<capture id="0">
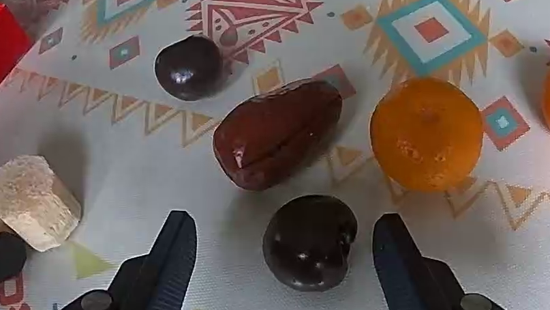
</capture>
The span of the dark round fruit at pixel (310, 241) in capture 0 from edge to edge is 1 inch.
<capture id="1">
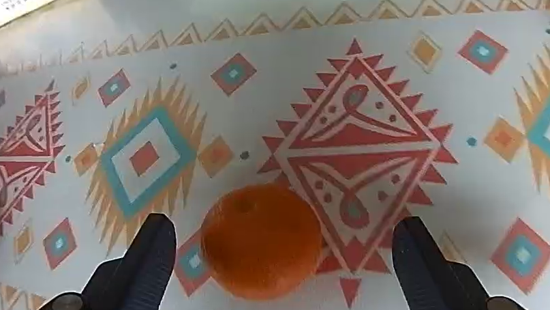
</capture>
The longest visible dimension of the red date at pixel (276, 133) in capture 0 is 2 inches.
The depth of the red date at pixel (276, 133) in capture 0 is 5 inches.
